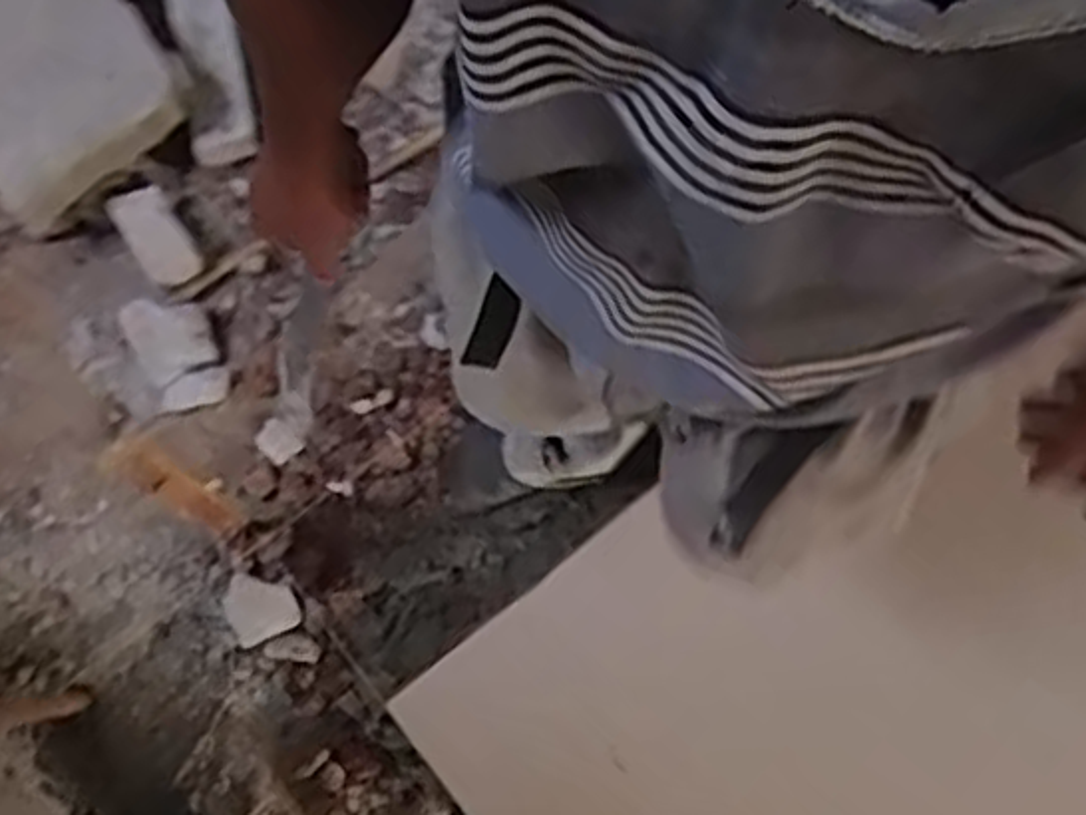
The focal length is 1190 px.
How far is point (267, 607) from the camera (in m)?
1.386
